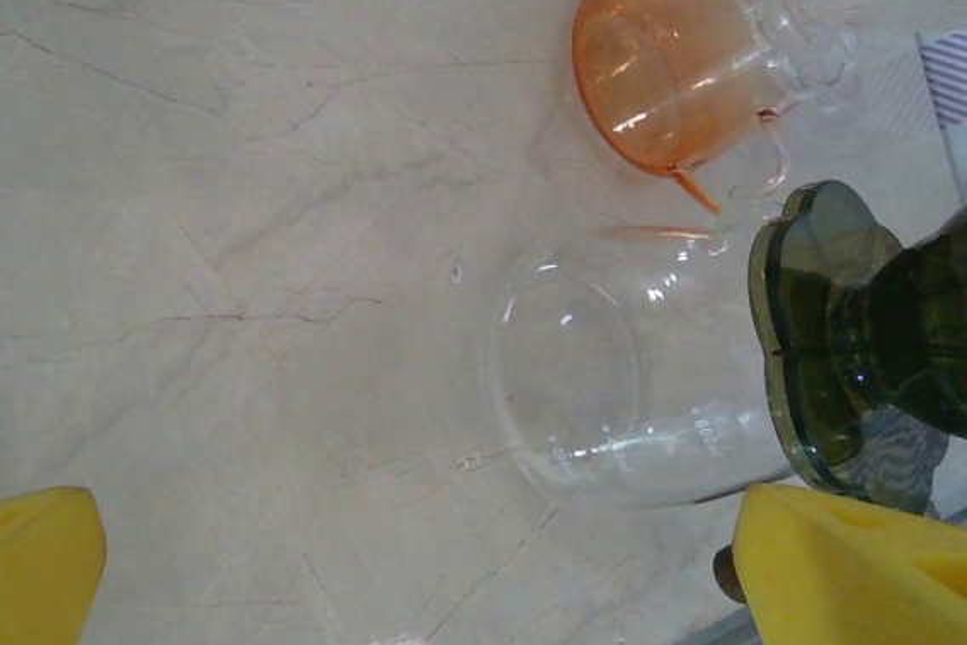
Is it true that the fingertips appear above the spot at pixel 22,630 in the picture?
yes
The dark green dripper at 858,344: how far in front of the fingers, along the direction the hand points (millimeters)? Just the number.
79
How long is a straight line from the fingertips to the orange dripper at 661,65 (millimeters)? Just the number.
258
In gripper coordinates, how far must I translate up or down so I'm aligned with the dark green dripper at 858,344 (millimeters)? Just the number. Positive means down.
21
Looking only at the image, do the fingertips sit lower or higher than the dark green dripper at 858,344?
lower
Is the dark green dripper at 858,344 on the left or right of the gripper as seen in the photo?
right
